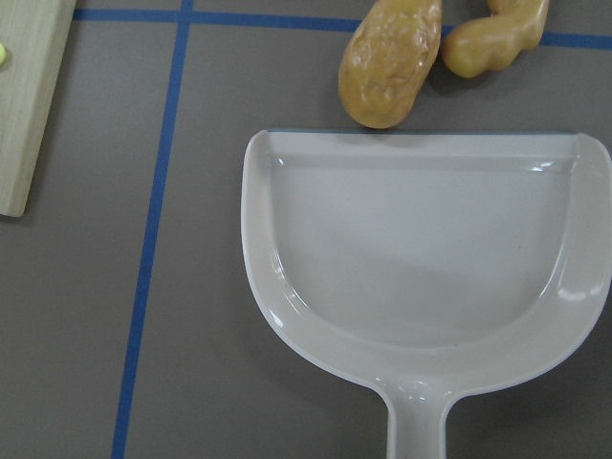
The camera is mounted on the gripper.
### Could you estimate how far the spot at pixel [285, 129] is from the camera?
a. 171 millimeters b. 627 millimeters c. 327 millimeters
c

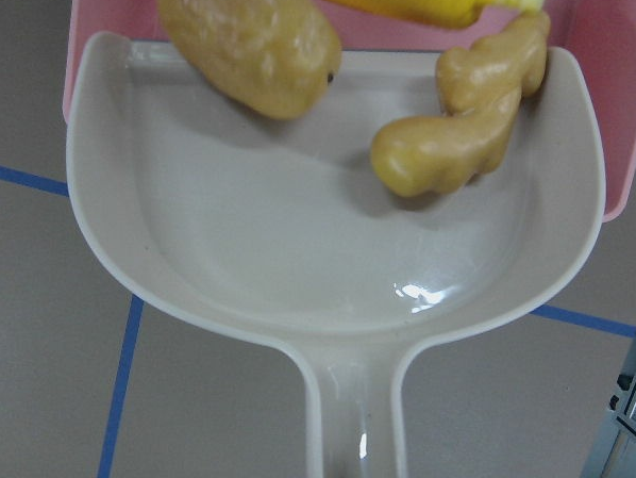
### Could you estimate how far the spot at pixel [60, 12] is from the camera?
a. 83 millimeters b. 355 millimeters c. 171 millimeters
b

